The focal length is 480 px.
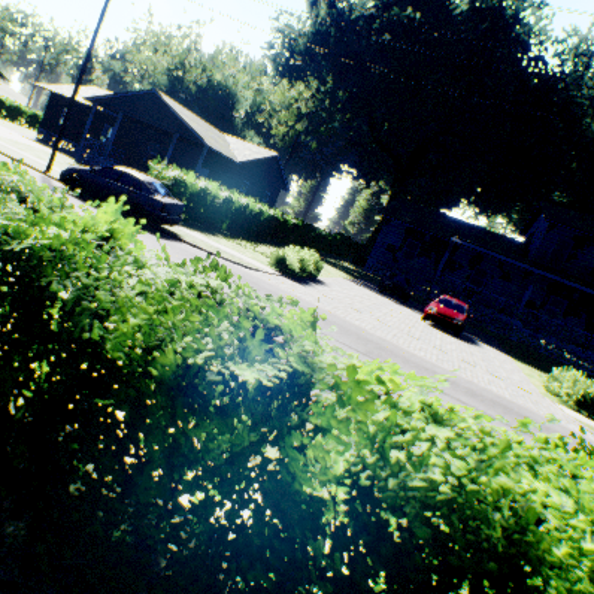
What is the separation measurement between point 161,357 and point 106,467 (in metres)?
0.68

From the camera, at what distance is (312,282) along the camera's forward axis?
2172 centimetres

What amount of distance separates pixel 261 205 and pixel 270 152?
8854 mm

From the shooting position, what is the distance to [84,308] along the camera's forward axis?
2.38m

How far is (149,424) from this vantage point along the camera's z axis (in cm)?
226

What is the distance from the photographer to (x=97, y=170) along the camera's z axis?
54.7 feet

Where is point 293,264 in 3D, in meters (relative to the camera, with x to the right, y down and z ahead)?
(-0.25, -1.37, 19.60)

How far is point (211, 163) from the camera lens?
3527 centimetres

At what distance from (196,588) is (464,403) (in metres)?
9.83

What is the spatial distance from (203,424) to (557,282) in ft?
120

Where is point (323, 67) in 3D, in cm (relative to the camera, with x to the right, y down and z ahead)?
(275, -2599, 5279)

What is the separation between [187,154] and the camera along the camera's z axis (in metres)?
35.8

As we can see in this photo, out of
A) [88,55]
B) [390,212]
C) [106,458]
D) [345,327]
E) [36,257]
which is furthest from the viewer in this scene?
[390,212]

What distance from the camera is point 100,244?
3.15m

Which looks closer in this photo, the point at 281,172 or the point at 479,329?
the point at 479,329

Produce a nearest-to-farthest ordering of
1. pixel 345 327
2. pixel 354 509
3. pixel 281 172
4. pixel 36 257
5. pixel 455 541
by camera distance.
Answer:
pixel 455 541, pixel 354 509, pixel 36 257, pixel 345 327, pixel 281 172

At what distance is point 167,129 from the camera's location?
30.6 meters

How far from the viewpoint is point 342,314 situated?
1618 centimetres

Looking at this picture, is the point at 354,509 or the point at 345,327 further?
the point at 345,327

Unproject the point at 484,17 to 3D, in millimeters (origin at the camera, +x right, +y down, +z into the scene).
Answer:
(16782, -25581, 43884)

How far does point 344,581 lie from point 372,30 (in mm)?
54766

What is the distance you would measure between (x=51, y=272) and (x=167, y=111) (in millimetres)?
31542

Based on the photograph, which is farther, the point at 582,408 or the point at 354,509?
the point at 582,408
